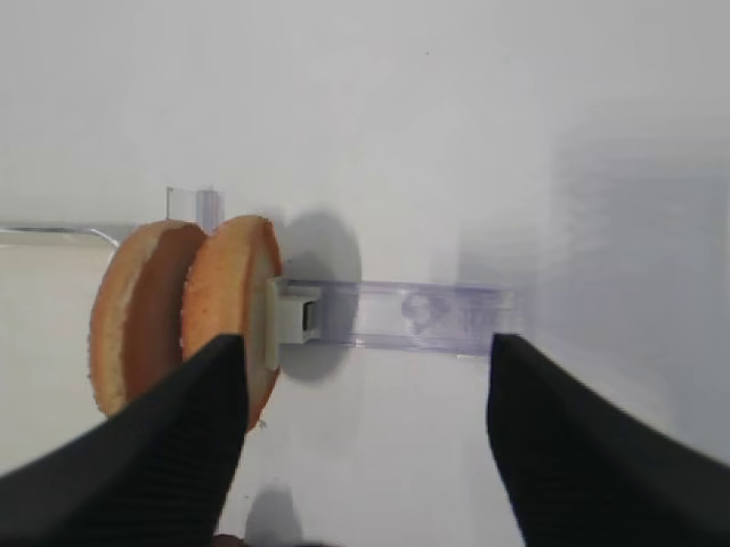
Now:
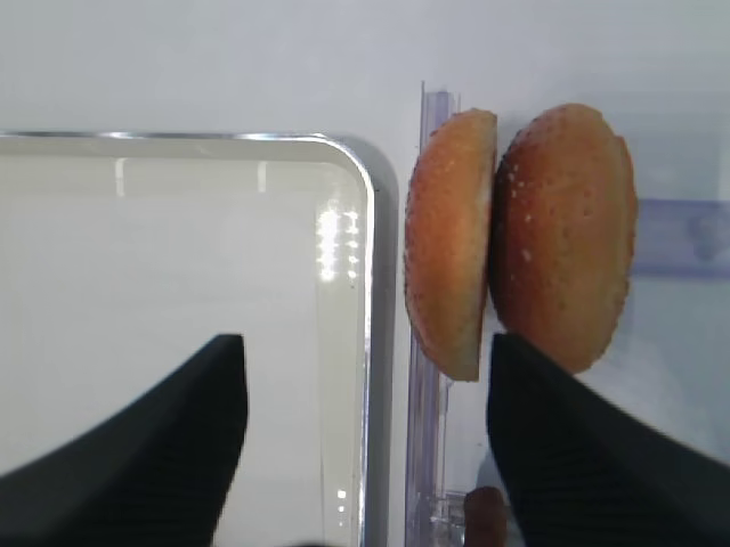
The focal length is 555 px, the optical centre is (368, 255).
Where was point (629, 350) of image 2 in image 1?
[360, 409]
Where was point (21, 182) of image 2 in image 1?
out of view
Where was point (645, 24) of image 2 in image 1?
[357, 137]
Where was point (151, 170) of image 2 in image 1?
out of view
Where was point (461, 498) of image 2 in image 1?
[232, 546]
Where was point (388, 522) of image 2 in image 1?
out of view
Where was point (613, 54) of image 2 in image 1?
[335, 161]
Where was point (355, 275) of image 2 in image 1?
hidden
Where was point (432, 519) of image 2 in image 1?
out of view
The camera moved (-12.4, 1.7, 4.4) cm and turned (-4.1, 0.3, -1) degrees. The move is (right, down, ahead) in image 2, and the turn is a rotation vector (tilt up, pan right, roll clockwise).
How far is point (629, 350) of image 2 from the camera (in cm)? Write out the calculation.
Match in image 1: (360, 409)
Lens distortion: small
Corrected for the turn = (360, 409) rotated by (4.1, -0.3, 1) degrees = (355, 367)
Disparity in x = 355 - 629 = -274 px
Pixels from centre = 355 - 368 = -13 px
Depth = (focal length · move right - pixels from centre · move ahead) / disparity = (555 · (-12.4) - (-13) · 4.4) / (-274) = (-6882 - (-57.2)) / (-274) = -6824.8 / (-274) = 24.9 cm
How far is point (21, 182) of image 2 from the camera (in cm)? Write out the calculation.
Match in image 1: out of view, so can't triangulate
Depth ≈ 30.1 cm
